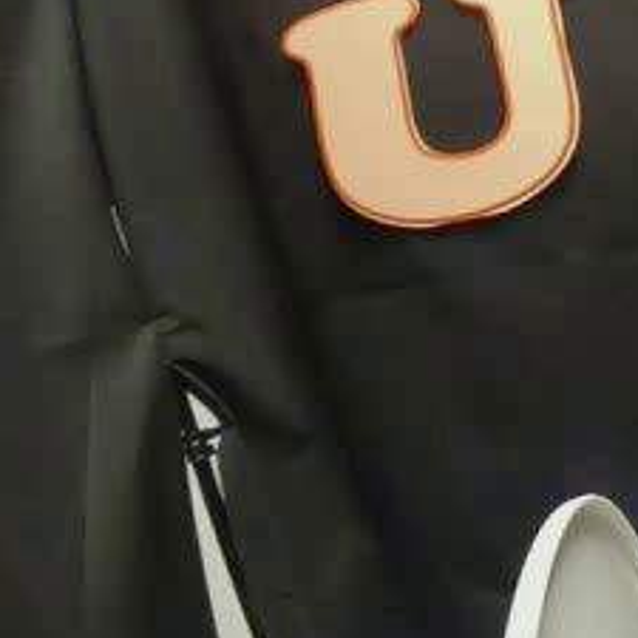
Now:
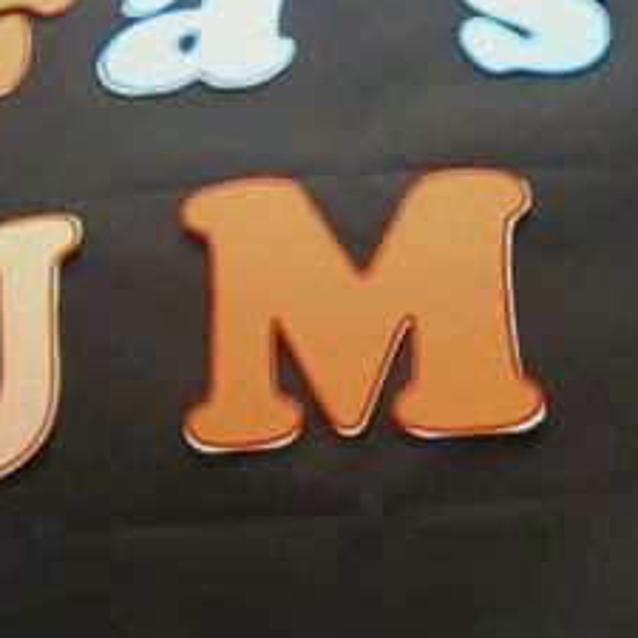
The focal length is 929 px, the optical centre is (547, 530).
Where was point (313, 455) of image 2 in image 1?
out of view
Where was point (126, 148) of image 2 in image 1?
out of view
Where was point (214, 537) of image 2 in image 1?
out of view
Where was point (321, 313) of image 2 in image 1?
out of view
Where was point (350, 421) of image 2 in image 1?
out of view
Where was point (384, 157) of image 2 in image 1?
out of view
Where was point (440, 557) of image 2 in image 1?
out of view
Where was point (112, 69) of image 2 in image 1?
out of view
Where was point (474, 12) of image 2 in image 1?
out of view
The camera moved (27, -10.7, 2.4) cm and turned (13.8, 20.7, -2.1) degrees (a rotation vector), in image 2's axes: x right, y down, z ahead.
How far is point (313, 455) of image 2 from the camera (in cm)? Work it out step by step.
Same point in image 1: out of view, so can't triangulate
Depth: about 102.6 cm
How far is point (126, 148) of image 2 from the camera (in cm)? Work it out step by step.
Same point in image 1: out of view, so can't triangulate
Depth: about 97.4 cm
